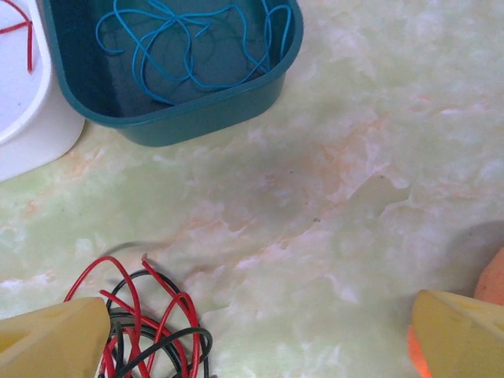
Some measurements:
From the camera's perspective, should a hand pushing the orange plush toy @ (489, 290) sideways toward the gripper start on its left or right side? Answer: right
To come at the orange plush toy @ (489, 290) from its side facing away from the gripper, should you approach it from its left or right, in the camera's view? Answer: right
